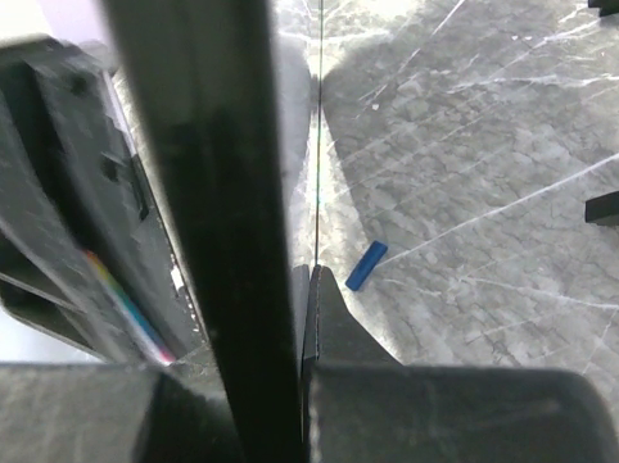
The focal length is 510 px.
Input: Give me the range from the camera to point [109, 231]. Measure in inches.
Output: 7.3 in
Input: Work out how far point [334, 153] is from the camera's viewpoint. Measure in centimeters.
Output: 44.2 cm
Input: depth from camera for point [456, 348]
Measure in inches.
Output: 12.5 in
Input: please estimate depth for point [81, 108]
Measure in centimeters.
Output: 17.7 cm
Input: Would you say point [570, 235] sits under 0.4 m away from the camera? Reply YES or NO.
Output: YES
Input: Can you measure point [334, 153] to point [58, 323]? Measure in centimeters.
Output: 28.7 cm
